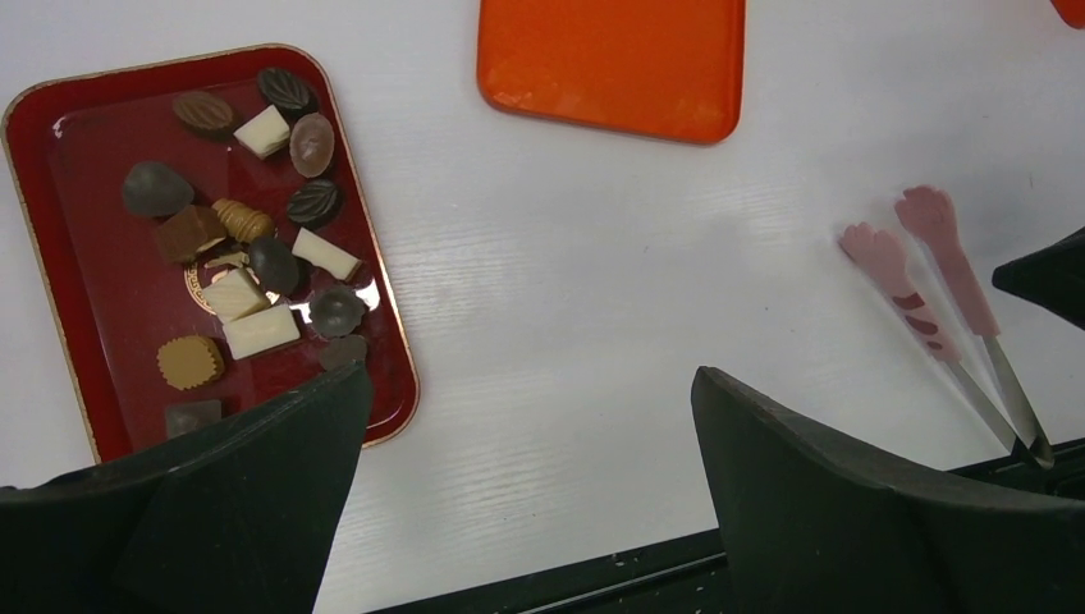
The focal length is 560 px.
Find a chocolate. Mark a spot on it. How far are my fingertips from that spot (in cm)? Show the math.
Where the fingertips would meet: at (532, 375), depth ≈ 14.9 cm
Chocolate: at (156, 191), depth ≈ 29.7 cm
Forward = object depth − fingertip depth = 29.7 − 14.9 = 14.8 cm
Right of the fingertips ≈ -20.8 cm
Down from the fingertips ≈ -8.3 cm
Total distance = √(forward² + right² + down²) = √(14.8² + (-20.8)² + (-8.3)²) = 26.8 cm
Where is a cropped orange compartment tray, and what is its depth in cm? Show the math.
Location: (616, 64)
Edge pixels: (477, 72), (741, 72)
Size in pixels = 741 − 477 = 264 px
Actual size ≈ 19.0 cm
Depth = focal length × actual size / size in pixels = 560 × 19.0 / 264 = 40.3 cm
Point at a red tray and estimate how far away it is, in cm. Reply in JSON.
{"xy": [92, 124], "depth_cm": 31.1}
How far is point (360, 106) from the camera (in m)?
0.346
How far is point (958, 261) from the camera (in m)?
0.404
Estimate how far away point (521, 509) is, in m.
0.347
